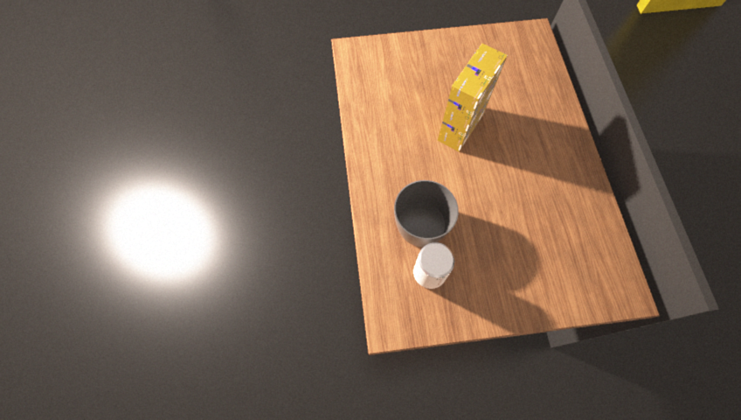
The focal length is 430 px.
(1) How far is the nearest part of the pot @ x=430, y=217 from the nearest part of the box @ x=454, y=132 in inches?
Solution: 6.0 inches
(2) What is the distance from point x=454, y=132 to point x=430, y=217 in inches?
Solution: 8.4 inches
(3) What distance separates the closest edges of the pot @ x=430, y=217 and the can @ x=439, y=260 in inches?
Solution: 0.5 inches
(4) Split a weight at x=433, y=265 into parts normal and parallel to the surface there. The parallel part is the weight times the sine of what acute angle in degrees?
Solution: 0°
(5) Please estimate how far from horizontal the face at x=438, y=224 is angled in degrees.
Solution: 0°
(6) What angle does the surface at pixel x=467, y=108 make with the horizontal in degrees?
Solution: 90°
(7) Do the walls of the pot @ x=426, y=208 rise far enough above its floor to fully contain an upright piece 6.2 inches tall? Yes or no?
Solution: no
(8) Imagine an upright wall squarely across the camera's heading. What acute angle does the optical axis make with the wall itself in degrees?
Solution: 23°
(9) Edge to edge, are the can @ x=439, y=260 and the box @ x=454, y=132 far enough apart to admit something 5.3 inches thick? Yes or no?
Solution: yes
